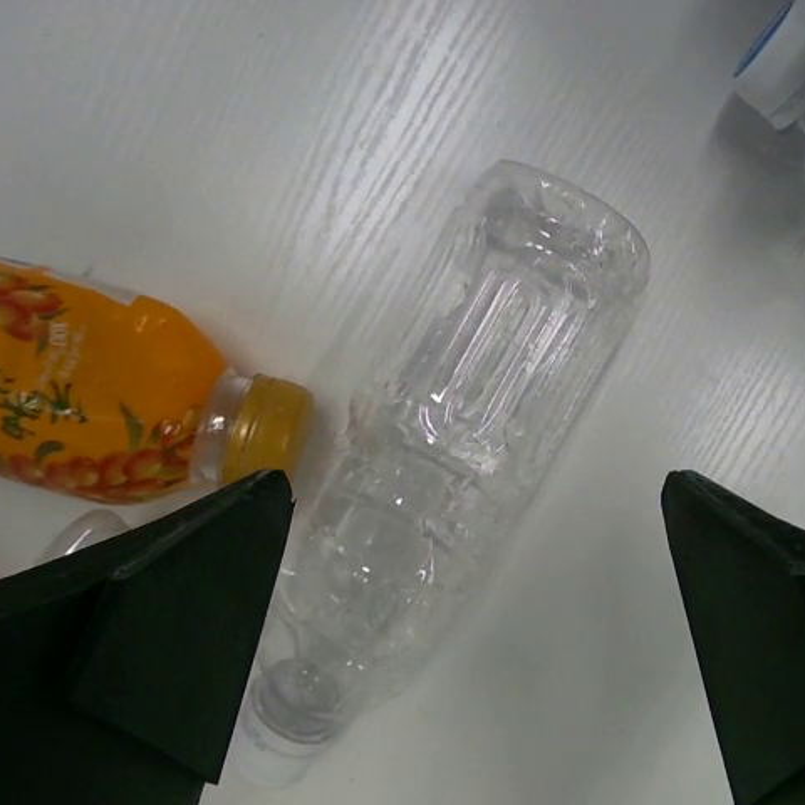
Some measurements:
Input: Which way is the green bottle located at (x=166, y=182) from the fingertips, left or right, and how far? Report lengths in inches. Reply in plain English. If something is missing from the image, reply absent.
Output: absent
